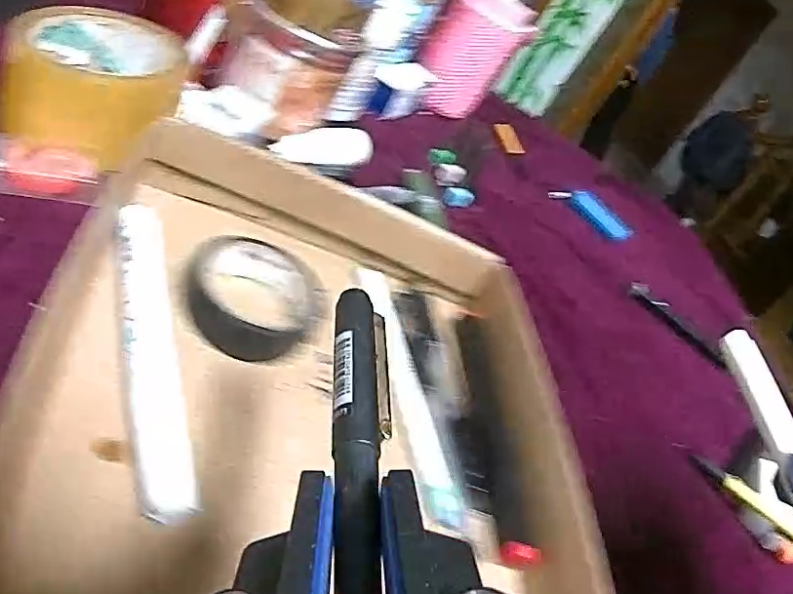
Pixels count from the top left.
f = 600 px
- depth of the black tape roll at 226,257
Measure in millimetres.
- 260 mm or so.
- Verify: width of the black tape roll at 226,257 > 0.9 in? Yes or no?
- Yes
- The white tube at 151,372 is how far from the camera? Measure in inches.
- Estimated at 7.9 in.
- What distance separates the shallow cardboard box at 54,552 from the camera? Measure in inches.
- The camera is 6.0 in from the shallow cardboard box at 54,552.
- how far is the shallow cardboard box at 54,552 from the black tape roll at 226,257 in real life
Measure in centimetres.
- Straight line: 14.9 cm.
